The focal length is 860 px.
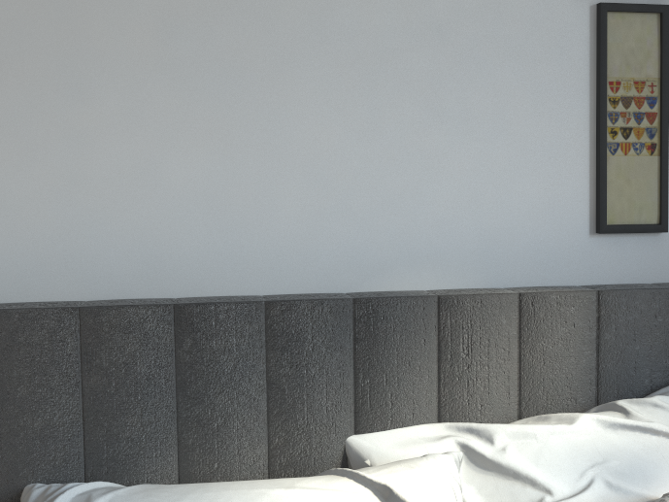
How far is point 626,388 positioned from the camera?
175cm

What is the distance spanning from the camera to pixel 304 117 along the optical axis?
1.79 m

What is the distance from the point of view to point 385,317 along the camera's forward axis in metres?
1.66

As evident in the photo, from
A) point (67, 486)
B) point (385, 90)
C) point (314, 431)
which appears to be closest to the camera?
point (67, 486)

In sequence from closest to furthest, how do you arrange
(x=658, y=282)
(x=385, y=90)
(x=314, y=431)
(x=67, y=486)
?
(x=67, y=486) < (x=314, y=431) < (x=385, y=90) < (x=658, y=282)

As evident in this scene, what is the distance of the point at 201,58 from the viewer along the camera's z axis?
175cm

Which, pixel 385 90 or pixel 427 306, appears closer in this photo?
pixel 427 306

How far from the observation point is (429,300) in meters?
1.68

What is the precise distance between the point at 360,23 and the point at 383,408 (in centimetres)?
79

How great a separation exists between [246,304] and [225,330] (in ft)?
0.20

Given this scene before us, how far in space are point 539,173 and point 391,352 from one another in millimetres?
536

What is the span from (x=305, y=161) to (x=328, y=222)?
14 centimetres

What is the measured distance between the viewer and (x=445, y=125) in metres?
1.83

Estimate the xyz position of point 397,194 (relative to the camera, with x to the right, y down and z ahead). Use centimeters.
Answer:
(13, -12, 182)

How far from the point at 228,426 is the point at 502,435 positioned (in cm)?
52

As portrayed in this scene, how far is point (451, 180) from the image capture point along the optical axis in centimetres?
184

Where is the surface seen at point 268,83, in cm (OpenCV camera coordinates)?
(-14, -34, 177)

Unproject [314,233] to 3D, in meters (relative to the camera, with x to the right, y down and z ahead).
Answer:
(-0.04, -0.04, 1.80)

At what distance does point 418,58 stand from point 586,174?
454mm

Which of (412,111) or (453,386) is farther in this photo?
(412,111)

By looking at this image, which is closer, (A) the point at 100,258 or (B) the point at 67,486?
(B) the point at 67,486

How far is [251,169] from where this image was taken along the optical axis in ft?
5.82

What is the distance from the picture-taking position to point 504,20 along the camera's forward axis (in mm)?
1837
